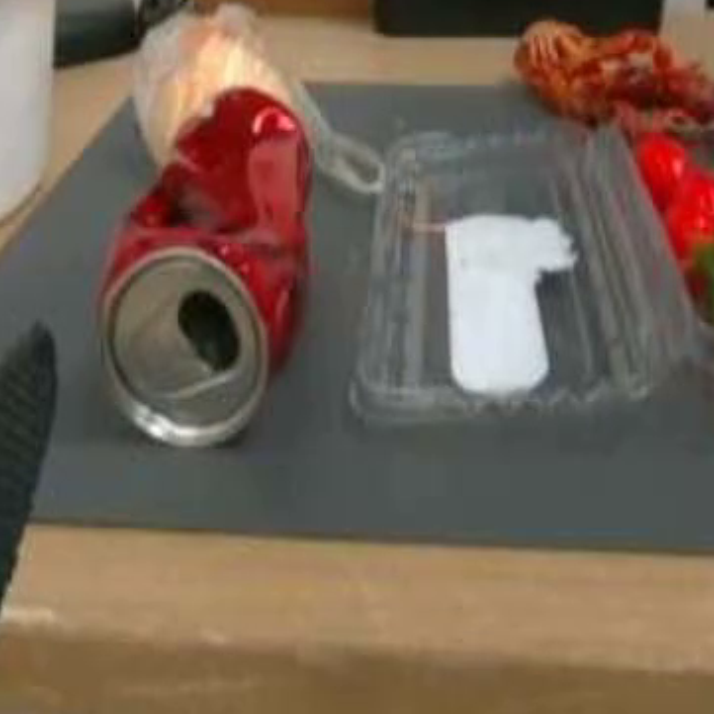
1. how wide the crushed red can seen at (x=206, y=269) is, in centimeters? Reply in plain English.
The physical width of the crushed red can seen at (x=206, y=269) comes out to 6.5 centimeters.
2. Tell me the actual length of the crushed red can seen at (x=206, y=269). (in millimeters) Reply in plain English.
Physically, the crushed red can seen at (x=206, y=269) is about 133 millimeters in length.
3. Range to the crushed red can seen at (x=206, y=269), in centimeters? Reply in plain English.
The z-distance from the camera to the crushed red can seen at (x=206, y=269) is 29.2 centimeters.
